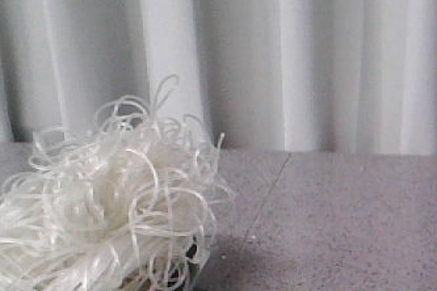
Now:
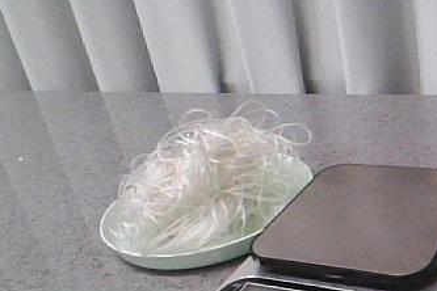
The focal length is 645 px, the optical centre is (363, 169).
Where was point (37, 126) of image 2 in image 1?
out of view
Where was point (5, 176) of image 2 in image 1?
out of view
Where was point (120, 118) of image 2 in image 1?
out of view
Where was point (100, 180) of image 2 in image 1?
out of view
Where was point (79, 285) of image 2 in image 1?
out of view
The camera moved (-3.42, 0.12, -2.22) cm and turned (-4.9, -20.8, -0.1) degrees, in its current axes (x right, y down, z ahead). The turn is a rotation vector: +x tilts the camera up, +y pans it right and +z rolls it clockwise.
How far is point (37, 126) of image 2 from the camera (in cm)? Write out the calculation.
Same point in image 1: out of view, so can't triangulate
Depth ≈ 86.6 cm
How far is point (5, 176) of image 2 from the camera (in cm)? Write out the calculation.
Same point in image 1: out of view, so can't triangulate
Depth ≈ 72.7 cm
